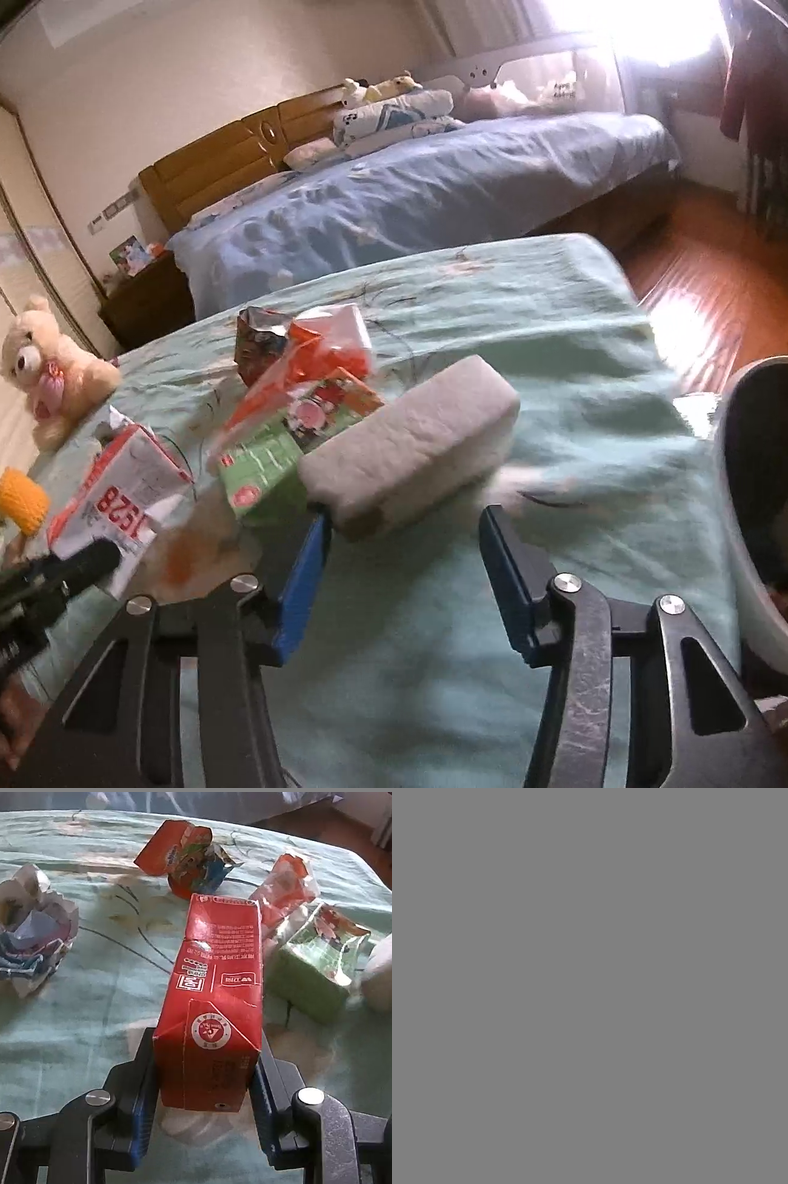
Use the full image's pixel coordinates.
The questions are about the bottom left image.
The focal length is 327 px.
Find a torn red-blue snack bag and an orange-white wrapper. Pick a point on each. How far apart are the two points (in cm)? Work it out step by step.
Torn red-blue snack bag: at (188, 856), depth ≈ 24.9 cm
Orange-white wrapper: at (285, 888), depth ≈ 22.6 cm
Difference across the image ≈ 7.7 cm
Depth difference = 24.9 - 22.6 = 2.3 cm
Total distance = √(difference across the image² + depth difference²) = √(7.7² + 2.3²) = 8.0 cm
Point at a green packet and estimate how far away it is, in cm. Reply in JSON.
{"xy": [315, 961], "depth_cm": 18.3}
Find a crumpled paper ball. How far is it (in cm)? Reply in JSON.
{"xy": [24, 930], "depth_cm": 15.5}
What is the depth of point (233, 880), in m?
0.290
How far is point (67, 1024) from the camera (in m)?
0.157
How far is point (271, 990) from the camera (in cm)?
20.3
